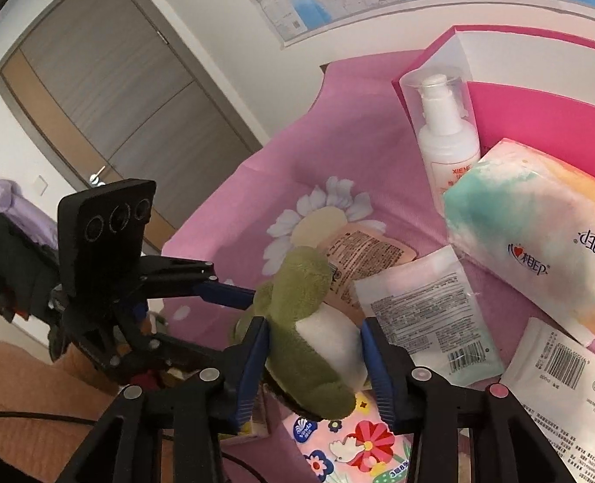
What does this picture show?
A black gripper with blue fingertips holds a green and white plush toy over a table with a pink cloth, where packets and a pump bottle also lie, with a door in the background.

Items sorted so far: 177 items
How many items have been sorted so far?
So far, 177 items have been sorted.

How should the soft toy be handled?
Squeeze it gently around its middle, since it is soft and gives under pressure.

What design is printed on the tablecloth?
White flowers on pink

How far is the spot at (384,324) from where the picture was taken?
Somewhere near 0.148 m.

